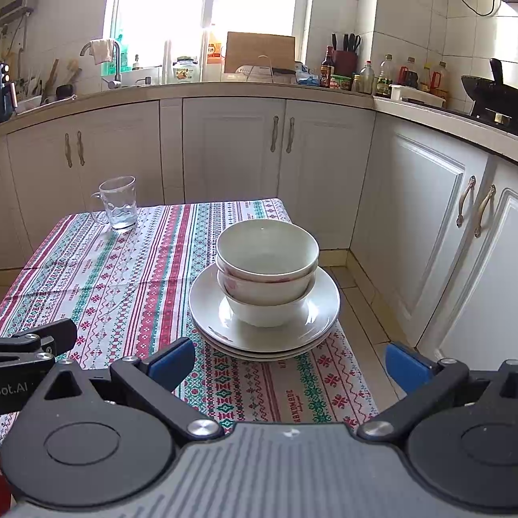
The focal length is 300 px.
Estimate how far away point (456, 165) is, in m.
0.68
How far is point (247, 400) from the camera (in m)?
0.28
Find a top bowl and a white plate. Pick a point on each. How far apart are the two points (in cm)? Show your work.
Top bowl: at (258, 250), depth ~ 35.0 cm
White plate: at (212, 313), depth ~ 34.3 cm
Offset across the image ~ 9.3 cm
Depth offset = 35.0 - 34.3 = 0.7 cm
Straight-line distance = sqrt(offset across the image**2 + depth offset**2) = sqrt(9.3**2 + 0.7**2) = 9.3 cm
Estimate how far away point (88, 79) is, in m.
1.03
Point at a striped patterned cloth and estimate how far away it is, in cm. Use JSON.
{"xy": [123, 288], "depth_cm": 40.4}
